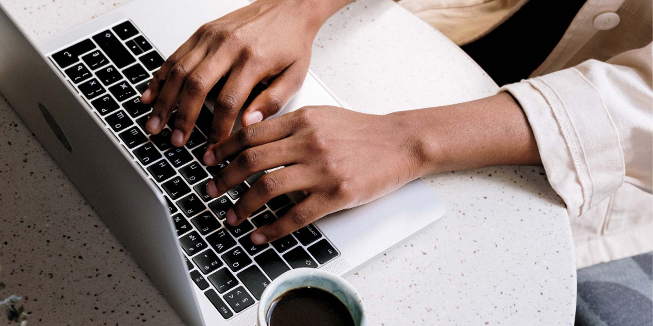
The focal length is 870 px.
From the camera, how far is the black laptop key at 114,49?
About 760mm.
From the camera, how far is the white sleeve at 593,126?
About 719mm.
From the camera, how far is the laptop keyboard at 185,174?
About 698mm.
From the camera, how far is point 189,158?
About 710mm.
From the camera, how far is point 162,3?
About 801mm.
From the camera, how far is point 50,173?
About 701mm.
